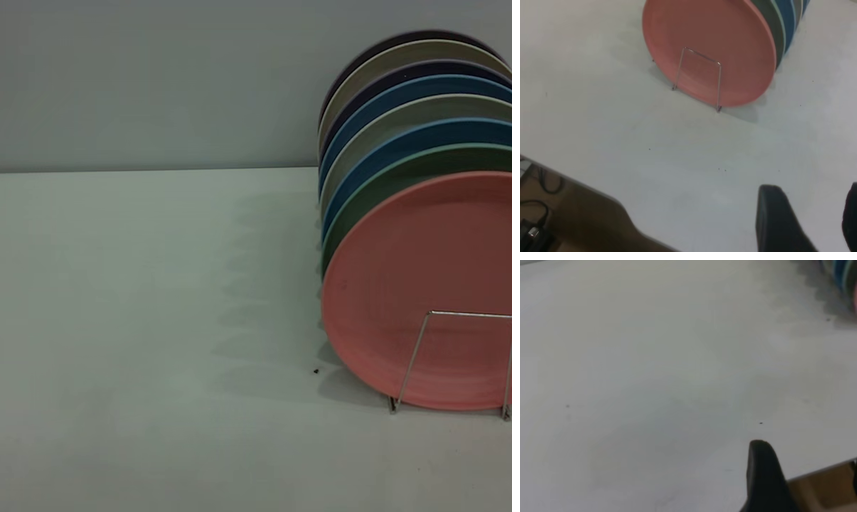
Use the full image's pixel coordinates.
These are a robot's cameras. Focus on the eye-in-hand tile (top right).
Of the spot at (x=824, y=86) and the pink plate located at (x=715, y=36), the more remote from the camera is the spot at (x=824, y=86).
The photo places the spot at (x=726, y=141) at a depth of 0.48 m.
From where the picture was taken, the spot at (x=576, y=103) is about 0.51 m away.
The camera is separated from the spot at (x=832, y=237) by 0.42 m.
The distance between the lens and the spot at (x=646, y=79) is 0.54 m.
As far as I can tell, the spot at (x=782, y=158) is 0.47 m from the camera.
